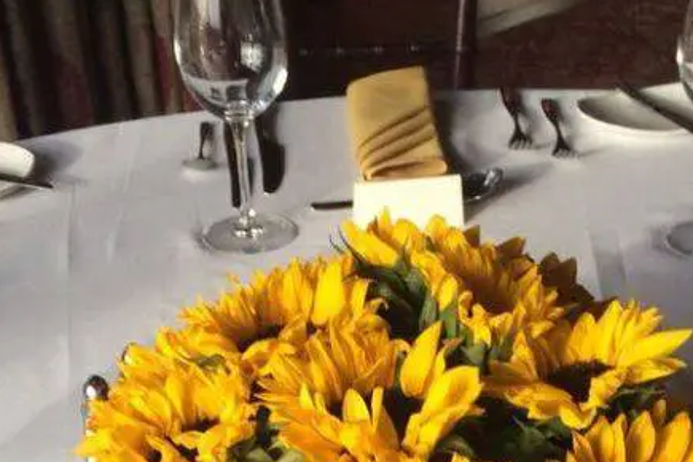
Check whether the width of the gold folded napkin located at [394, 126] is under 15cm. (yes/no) Yes.
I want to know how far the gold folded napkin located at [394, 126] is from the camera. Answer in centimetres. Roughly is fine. 200cm.
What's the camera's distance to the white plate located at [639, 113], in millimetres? 2110mm.
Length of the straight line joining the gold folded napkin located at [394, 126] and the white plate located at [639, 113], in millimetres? 255mm.
